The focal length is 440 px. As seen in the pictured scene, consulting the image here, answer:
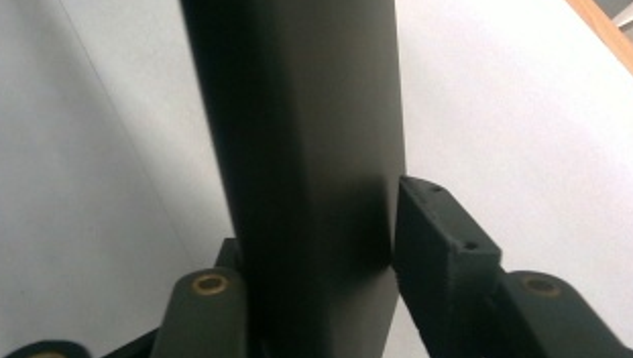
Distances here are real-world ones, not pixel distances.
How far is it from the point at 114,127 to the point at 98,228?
4.7 cm

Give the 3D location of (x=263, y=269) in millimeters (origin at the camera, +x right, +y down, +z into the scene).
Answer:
(-8, 14, 69)

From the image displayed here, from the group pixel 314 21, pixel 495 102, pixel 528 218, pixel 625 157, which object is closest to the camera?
pixel 314 21

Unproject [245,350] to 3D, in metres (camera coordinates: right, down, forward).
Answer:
(-0.009, 0.023, 0.058)

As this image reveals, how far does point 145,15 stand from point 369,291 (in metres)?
0.19

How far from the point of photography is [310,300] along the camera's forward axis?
0.07 meters

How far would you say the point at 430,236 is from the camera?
8.2cm

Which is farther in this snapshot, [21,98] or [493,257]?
[21,98]

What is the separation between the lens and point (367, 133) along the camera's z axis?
0.10 meters

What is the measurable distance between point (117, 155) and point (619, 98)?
0.37m

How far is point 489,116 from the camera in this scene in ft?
0.94

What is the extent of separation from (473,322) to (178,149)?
0.15 metres

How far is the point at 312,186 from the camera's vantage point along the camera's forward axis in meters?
0.07

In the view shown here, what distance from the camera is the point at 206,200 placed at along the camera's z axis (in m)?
0.19

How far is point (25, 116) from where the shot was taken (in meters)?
0.18

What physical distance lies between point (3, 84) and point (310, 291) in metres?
0.18

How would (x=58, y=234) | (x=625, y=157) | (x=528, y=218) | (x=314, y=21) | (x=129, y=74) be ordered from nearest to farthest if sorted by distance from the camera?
(x=314, y=21)
(x=58, y=234)
(x=129, y=74)
(x=528, y=218)
(x=625, y=157)

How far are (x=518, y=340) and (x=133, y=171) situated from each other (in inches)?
6.41

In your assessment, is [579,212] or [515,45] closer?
[579,212]

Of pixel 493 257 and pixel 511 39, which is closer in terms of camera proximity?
pixel 493 257

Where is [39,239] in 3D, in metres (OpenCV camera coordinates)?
(-0.102, 0.022, 0.158)

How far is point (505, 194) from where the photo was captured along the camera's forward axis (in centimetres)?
25.7

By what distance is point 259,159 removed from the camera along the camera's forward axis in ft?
0.20
